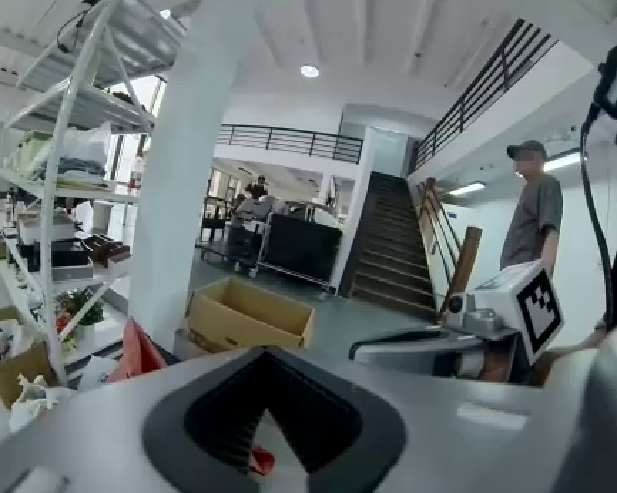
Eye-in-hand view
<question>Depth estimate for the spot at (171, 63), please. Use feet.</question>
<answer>2.8 feet.</answer>
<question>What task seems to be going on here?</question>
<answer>It isn't clear, but a gripper is being held over a smooth grey surface, perhaps to handle a small red item.</answer>
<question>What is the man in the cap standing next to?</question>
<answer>He is standing next to the white block with a black and white square marker on it.</answer>
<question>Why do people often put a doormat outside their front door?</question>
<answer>To wipe dirt off shoes</answer>
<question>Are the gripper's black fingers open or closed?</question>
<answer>The gripper looks closed or nearly so, with the fingers meeting at their tips.</answer>
